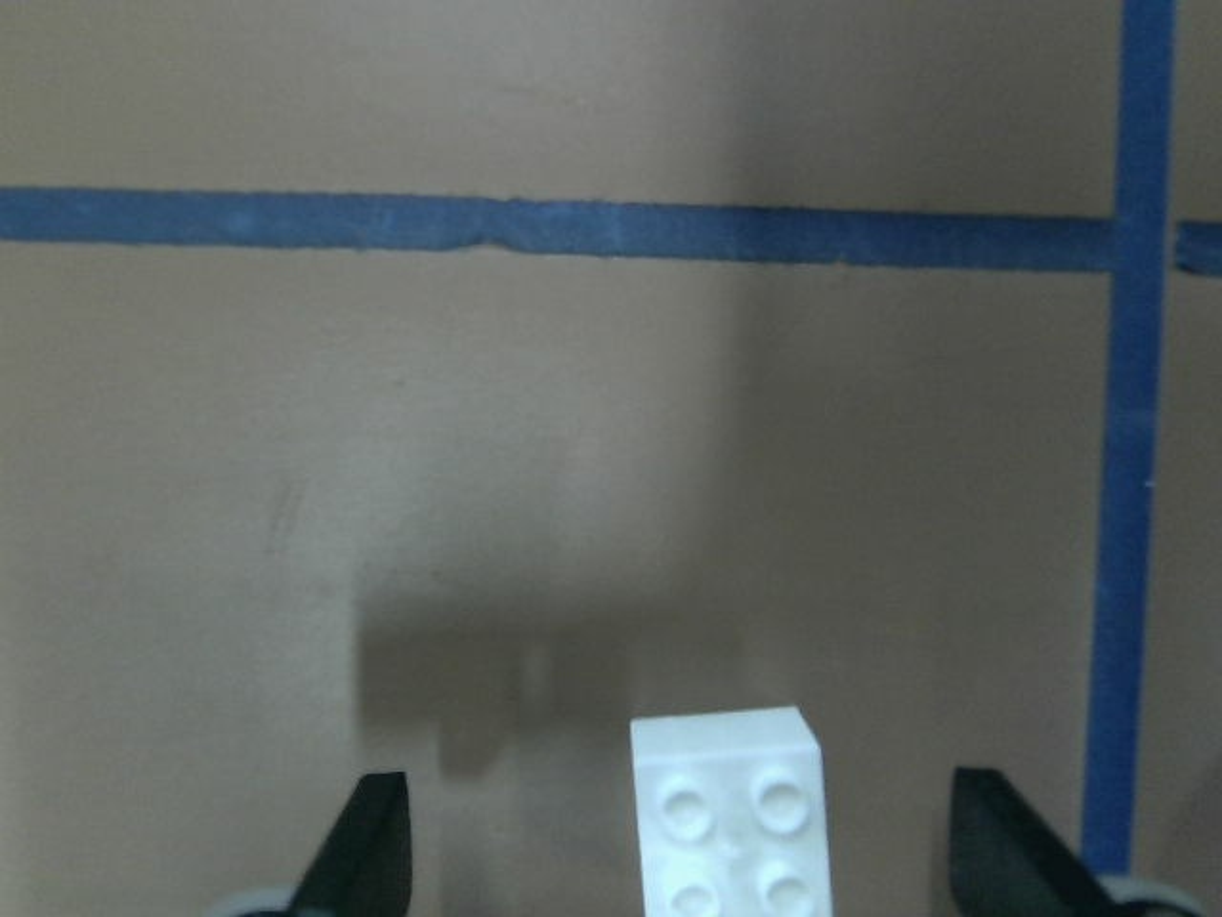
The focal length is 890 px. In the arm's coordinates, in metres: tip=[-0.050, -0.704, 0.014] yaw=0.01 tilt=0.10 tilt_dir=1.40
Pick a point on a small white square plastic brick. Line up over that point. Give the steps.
Small white square plastic brick: pixel (732, 816)
Where the gripper would land: (684, 779)
Offset right in the image: about 0.007 m
Offset up in the image: about -0.003 m
Image right, in the arm's axes = (cos(yaw), sin(yaw)) = (cos(0.01), sin(0.01)) = (1.000, 0.010)
Image up, in the arm's axes = (-sin(yaw), cos(yaw)) = (-0.010, 1.000)
Move = offset right * image right + offset up * image up = 0.007 * (1.000, 0.010) + (-0.003) * (-0.010, 1.000) = (0.007, -0.003) m
Goal = tip + move = (-0.050, -0.704) + (0.007, -0.003) = (-0.043, -0.707) m
Length of the move = sqrt(0.007^2 + (-0.003)^2) = 0.008 m
Lined up already (within 0.02 m)? 0.008 < 0.02, so yes
